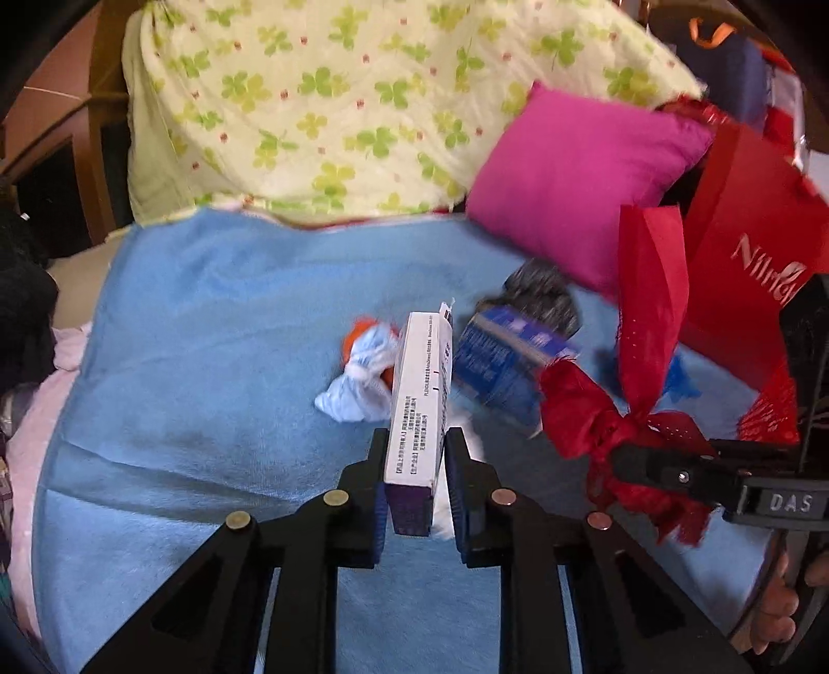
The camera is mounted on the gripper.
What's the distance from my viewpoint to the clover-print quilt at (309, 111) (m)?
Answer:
0.590
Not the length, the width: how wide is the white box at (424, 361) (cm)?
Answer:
1.9
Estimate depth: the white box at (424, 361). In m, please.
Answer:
0.133
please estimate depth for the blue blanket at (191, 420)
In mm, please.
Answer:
225
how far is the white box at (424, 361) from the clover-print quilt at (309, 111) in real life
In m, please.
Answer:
0.809
